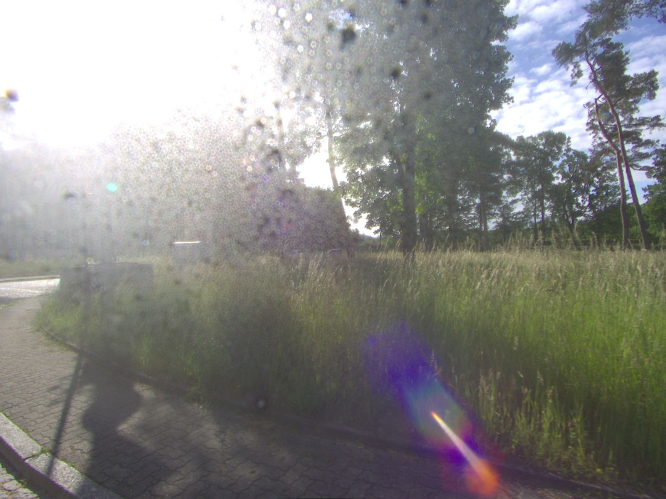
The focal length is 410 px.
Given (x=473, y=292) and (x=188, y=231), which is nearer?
(x=473, y=292)

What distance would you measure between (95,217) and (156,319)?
48552 mm

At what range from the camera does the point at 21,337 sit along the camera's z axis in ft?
22.5

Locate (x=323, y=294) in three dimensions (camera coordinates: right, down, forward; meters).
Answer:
(-0.11, 0.50, 4.64)

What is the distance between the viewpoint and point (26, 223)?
54.3 m

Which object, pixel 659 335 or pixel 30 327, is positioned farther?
pixel 30 327

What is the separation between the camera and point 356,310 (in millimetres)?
4225

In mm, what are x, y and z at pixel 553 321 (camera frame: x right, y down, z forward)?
(1739, 550, 3266)

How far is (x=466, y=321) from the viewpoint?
4453mm

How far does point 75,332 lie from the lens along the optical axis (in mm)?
6450

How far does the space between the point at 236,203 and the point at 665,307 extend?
22.2 m

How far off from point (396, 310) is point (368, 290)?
47 centimetres

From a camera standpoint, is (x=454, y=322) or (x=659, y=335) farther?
(x=454, y=322)

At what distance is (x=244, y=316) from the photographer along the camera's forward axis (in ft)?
14.5

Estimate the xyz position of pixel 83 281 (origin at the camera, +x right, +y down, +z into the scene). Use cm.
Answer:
(-530, 65, 854)

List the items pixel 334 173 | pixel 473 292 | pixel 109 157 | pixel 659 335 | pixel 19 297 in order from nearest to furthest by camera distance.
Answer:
pixel 659 335, pixel 473 292, pixel 109 157, pixel 19 297, pixel 334 173

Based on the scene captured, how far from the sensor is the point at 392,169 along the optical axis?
58.7ft

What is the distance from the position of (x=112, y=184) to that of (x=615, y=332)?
31.2 feet

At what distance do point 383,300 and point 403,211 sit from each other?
1582 cm

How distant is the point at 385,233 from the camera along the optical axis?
834 inches

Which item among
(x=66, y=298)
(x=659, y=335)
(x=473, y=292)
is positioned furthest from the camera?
(x=66, y=298)

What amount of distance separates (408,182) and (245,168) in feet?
25.0

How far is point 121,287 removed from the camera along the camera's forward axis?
728 centimetres
